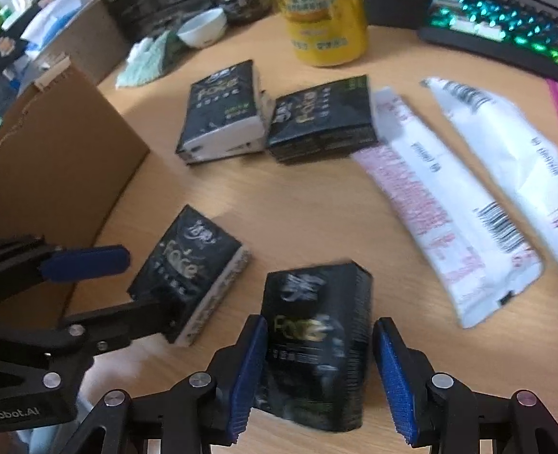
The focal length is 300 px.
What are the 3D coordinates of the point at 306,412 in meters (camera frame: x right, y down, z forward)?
(0.008, 0.068, 0.093)

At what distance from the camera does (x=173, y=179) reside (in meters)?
0.22

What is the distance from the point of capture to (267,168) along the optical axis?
0.19m

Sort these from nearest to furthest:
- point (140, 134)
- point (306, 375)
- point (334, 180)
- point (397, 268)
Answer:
point (306, 375), point (397, 268), point (334, 180), point (140, 134)

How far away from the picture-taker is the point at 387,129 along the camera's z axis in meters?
0.16

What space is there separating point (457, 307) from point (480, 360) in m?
0.03

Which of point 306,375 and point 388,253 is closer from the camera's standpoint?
point 306,375

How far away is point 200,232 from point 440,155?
0.14 metres

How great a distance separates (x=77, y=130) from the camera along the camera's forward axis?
0.17 m

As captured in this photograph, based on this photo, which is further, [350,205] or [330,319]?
[350,205]

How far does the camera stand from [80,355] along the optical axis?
10.0 cm

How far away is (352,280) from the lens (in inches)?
4.07

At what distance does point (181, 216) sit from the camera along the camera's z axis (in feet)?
0.53

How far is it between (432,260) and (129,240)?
20.2 centimetres

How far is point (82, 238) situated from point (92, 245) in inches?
0.53

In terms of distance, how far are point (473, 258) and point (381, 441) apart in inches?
3.70

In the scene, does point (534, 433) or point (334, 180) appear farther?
point (334, 180)

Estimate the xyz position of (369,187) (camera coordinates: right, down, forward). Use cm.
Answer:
(5.0, -2.3, 16.0)

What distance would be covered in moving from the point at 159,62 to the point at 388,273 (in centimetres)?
36.0

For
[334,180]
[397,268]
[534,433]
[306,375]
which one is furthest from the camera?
[334,180]

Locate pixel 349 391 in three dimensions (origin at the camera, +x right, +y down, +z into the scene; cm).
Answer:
(2.4, 5.7, 8.9)

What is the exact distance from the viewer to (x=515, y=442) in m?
0.04

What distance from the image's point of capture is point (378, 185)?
0.518ft
